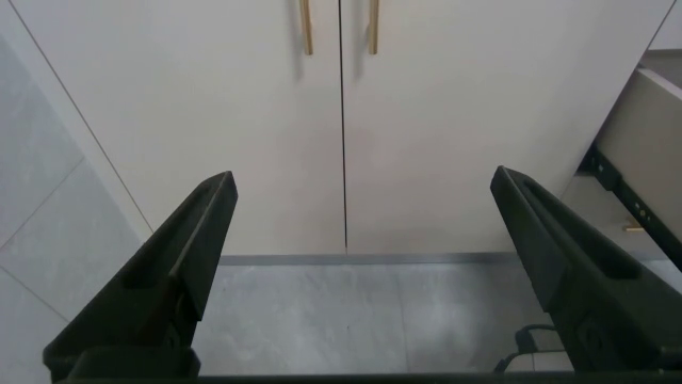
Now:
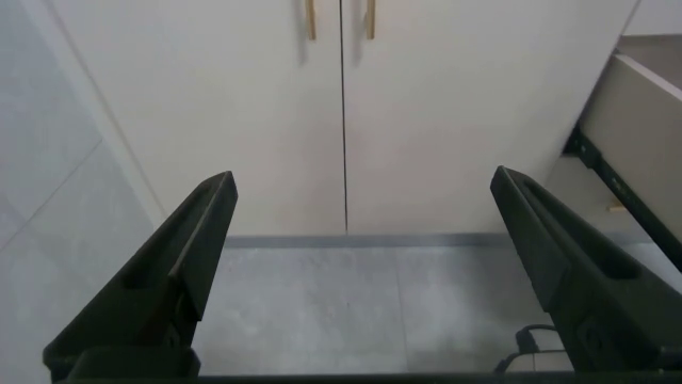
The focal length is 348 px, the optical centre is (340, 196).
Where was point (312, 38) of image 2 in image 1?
[309, 53]
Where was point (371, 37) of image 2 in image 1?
[373, 52]
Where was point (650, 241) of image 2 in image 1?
[664, 258]
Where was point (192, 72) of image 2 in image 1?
[179, 87]
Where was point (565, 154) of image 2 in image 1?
[580, 172]
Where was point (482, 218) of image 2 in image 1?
[488, 235]
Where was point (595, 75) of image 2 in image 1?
[616, 91]
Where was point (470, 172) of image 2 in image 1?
[478, 190]
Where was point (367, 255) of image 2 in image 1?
[367, 272]
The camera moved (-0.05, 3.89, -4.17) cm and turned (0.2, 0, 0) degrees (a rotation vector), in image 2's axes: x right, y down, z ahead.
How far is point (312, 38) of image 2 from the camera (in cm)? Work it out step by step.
Match in image 1: (309, 53)
Lens distortion: small
With the camera's turn undone = (309, 53) rotated by (-0.2, 0, 0) degrees = (309, 54)
Parallax in y = 54 - 38 = 16 px
Pixels from centre = 54 - 196 = -142 px
Depth = (focal length * move down - pixels from centre * move ahead) / parallax = (348 * 3.89 - (-142) * (-4.17)) / 16 = (1353.72 - 592.14) / 16 = 761.58 / 16 = 47.6 cm
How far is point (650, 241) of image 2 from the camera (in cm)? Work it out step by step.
Match in image 1: (664, 258)
Lens distortion: too large to triangulate
Estimated depth ~ 86.5 cm
